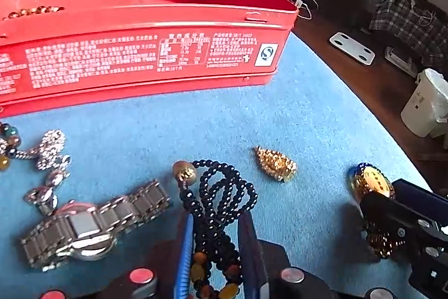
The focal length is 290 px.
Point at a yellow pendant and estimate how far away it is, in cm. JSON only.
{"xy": [275, 162], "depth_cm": 17.7}
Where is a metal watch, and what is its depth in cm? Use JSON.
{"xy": [84, 231], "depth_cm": 11.5}
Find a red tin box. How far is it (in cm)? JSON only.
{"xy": [156, 16], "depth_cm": 15.6}
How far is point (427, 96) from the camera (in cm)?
109.5
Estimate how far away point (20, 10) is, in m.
0.234
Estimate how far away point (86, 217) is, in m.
0.120
